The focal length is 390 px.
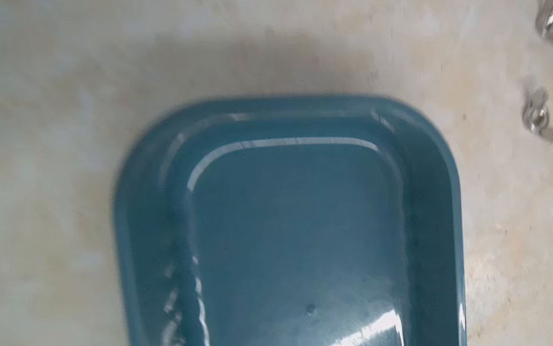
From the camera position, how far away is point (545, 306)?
260 mm

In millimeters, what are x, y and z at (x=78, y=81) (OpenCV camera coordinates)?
(-98, -44, 248)

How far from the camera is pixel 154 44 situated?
0.809 feet

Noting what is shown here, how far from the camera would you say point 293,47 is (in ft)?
0.810

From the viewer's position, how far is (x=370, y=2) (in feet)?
0.803

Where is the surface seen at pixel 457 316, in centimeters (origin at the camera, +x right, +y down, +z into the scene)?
(10.7, 8.1, 20.8)

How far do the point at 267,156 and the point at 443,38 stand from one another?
138 millimetres

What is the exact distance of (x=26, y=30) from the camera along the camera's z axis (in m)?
0.246

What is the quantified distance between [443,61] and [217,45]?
0.143 metres

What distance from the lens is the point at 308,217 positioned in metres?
0.251

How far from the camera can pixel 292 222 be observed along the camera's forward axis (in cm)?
25.1

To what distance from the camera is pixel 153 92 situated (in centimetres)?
24.8

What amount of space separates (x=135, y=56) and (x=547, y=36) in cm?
27.1

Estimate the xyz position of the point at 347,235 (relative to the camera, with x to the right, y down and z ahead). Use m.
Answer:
(0.047, 0.039, 0.252)

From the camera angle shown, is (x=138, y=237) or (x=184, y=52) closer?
(x=138, y=237)

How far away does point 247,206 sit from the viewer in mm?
251

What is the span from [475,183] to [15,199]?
27.0cm

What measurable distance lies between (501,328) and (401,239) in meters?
0.112

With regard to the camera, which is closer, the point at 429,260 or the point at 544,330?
the point at 429,260

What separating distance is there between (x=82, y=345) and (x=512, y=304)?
0.933 ft
